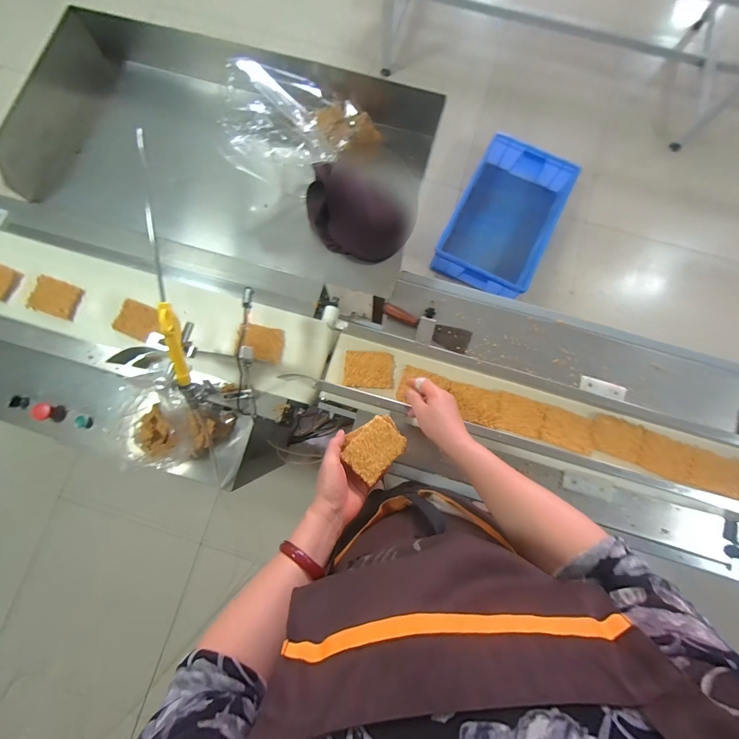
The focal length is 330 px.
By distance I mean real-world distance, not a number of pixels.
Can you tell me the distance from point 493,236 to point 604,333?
1.038m

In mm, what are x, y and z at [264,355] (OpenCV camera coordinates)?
(-199, -26, 621)

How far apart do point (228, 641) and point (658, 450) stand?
72.2cm

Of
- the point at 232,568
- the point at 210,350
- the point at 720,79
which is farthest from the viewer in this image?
the point at 720,79

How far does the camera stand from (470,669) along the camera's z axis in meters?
0.189

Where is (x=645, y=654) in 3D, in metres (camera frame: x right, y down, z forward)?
(0.157, 0.162, 0.187)

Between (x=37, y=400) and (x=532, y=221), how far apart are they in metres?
1.819

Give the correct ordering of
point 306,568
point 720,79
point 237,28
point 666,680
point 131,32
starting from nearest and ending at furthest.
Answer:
point 666,680, point 306,568, point 131,32, point 720,79, point 237,28

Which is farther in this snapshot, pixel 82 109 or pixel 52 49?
pixel 82 109

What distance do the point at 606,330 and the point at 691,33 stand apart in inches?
83.78

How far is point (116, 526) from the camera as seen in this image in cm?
142.1

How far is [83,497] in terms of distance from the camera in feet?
4.202

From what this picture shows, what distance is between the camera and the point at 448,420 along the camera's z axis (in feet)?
1.585

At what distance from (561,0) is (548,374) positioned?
7.476ft

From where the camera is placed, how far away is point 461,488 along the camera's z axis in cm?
57.3

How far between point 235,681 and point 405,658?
0.221m

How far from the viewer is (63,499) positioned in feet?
4.005

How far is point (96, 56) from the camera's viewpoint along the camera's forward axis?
754 millimetres

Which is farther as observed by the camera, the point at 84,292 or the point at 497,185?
the point at 497,185

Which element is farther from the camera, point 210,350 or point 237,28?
point 237,28

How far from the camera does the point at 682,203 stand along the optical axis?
1.535 metres

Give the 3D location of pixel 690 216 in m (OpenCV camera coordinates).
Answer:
(1.483, -0.705, 1.514)

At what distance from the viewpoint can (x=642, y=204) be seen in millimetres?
1618
